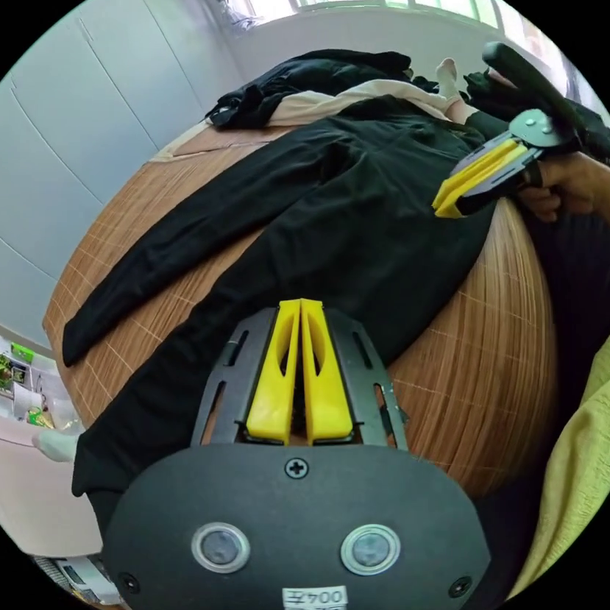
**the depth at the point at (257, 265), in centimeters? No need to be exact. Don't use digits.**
thirty centimetres

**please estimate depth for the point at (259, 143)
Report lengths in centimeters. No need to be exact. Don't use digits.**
fifty-three centimetres

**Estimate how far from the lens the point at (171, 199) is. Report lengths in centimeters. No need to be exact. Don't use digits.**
fifty-one centimetres

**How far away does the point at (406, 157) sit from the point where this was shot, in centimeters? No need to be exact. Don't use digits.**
thirty-five centimetres

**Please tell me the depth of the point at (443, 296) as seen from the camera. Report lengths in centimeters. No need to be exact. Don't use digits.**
twenty-five centimetres

